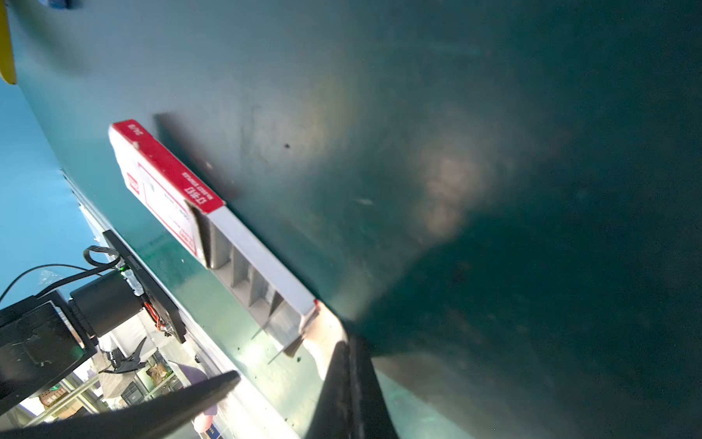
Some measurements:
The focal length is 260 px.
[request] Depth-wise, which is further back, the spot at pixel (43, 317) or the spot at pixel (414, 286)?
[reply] The spot at pixel (43, 317).
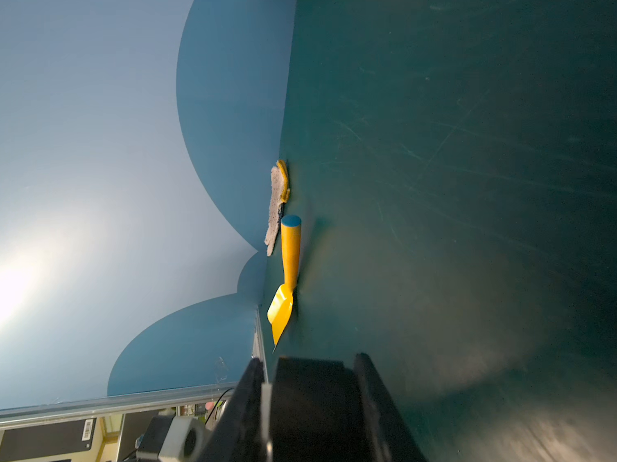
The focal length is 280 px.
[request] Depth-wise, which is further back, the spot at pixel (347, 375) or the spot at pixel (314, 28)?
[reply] The spot at pixel (314, 28).
